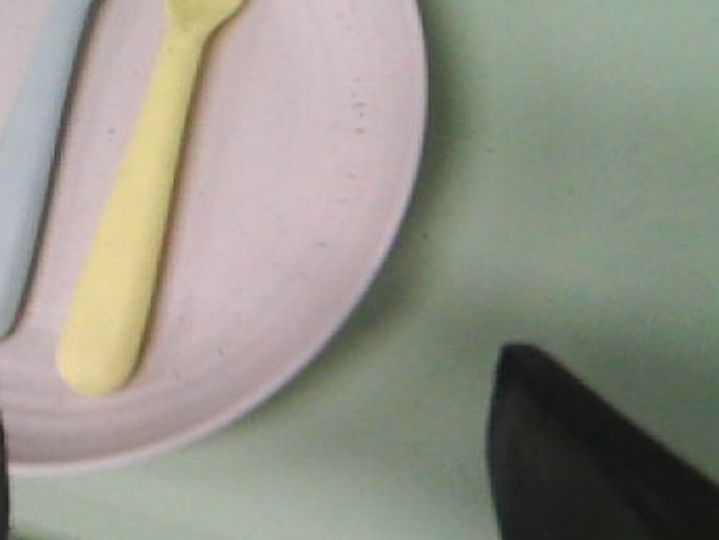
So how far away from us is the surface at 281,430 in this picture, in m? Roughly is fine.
0.28
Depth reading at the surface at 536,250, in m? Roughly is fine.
0.29
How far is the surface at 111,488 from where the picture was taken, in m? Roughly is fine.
0.28
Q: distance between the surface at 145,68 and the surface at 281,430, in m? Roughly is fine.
0.11
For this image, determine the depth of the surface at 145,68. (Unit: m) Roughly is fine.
0.30
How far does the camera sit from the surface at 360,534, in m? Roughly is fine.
0.27
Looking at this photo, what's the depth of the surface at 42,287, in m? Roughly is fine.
0.29
